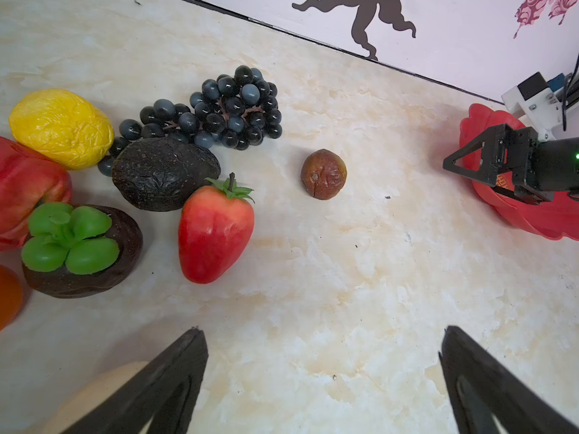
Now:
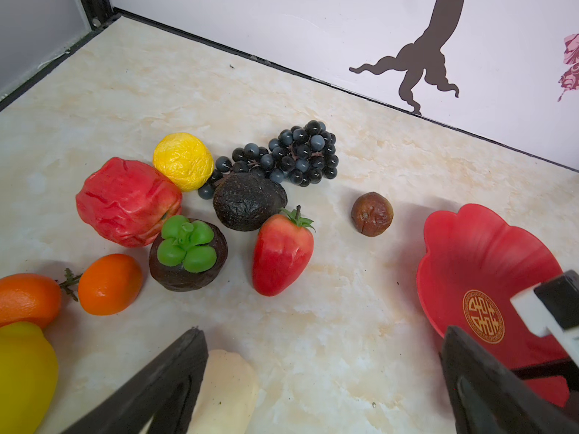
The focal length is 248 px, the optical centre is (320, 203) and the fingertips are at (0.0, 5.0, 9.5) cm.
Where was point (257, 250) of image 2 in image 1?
[181, 233]
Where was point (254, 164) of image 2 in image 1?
[174, 126]
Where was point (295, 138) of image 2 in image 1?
[222, 90]
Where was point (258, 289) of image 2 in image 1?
[190, 278]
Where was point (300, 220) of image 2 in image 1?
[235, 191]
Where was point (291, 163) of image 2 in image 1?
[219, 122]
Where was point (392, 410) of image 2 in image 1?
[353, 378]
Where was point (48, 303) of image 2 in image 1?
out of view
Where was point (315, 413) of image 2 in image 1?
[270, 400]
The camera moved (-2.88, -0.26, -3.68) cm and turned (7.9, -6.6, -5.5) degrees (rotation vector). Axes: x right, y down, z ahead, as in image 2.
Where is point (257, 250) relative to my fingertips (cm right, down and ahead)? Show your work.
Match in image 1: (181, 233)
Lens distortion: small
Without the rotation = (181, 233) rotated by (-7.9, 6.6, 5.5) degrees = (210, 254)
Disparity in x = 210 - 257 = -47 px
Pixels from centre = 210 - 320 = -110 px
Depth = (focal length · move right - pixels from centre · move ahead) / disparity = (248 · (-2.88) - (-110) · (-3.68)) / (-47) = (-714.24 - 404.8) / (-47) = -1119.04 / (-47) = 23.8 cm
Right of the camera ≈ -6.1 cm
Down from the camera ≈ 4.3 cm
Offset = (right, down, depth) - fingertips = (-6.1, 4.3, 23.8) - (0.0, 5.0, 9.5) = (-6.1, -0.7, 14.3) cm
Between the fingers? no
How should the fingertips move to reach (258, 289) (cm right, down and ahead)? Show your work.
Match in image 1: (190, 278)
Lens distortion: small
Without the rotation = (190, 278) rotated by (-7.9, 6.6, 5.5) degrees = (211, 300)
Disparity in x = 211 - 258 = -47 px
Pixels from centre = 211 - 320 = -109 px
Depth = (focal length · move right - pixels from centre · move ahead) / disparity = (248 · (-2.88) - (-109) · (-3.68)) / (-47) = (-714.24 - 401.12) / (-47) = -1115.36 / (-47) = 23.7 cm
Right of the camera ≈ -5.9 cm
Down from the camera ≈ 7.8 cm
Offset = (right, down, depth) - fingertips = (-5.9, 7.8, 23.7) - (0.0, 5.0, 9.5) = (-5.9, 2.8, 14.2) cm
Between the fingers? no
